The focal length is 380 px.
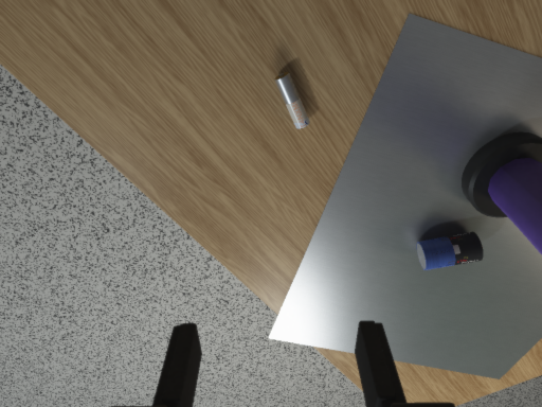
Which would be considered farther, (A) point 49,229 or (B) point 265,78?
(A) point 49,229

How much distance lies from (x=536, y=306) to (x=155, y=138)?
0.525 m

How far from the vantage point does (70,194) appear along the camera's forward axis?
3.780ft

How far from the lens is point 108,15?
12.24 inches

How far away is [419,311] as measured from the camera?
50.4 cm

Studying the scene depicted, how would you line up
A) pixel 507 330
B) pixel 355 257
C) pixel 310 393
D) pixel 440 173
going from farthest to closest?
pixel 310 393 > pixel 507 330 > pixel 355 257 > pixel 440 173

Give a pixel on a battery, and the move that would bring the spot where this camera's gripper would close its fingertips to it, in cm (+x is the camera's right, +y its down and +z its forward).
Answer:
(292, 100), offset (1.7, -14.3, 19.3)

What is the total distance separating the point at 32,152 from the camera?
1.076 meters

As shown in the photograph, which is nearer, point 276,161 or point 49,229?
point 276,161

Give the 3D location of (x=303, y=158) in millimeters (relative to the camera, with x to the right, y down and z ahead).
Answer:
(33, -46, 382)

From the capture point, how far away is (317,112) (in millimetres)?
357

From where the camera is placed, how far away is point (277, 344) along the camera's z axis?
5.073ft

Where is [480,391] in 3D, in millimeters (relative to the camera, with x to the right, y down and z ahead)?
(337, 303, 608)

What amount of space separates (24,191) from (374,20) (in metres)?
1.182

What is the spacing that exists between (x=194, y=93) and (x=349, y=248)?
245mm

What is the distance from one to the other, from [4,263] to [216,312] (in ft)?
2.466

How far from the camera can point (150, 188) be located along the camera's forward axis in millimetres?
400

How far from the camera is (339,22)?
31.6cm
